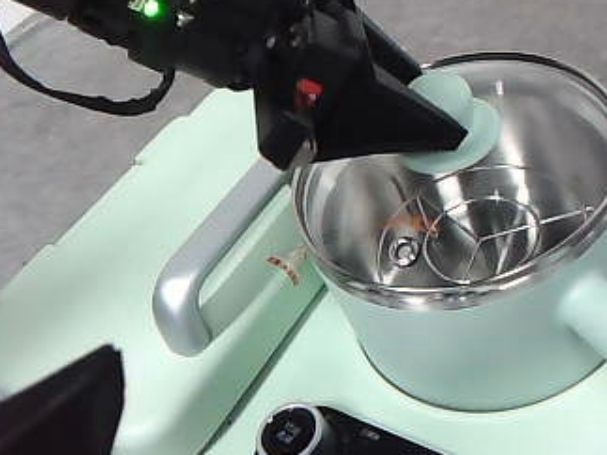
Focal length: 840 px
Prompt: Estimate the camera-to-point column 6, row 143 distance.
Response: Approx. 81.9 cm

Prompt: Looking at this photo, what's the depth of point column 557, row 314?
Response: Approx. 34.4 cm

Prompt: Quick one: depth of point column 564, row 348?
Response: Approx. 36.0 cm

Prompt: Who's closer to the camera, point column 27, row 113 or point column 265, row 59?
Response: Point column 265, row 59

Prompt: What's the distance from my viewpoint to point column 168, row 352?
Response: Approx. 44.2 cm

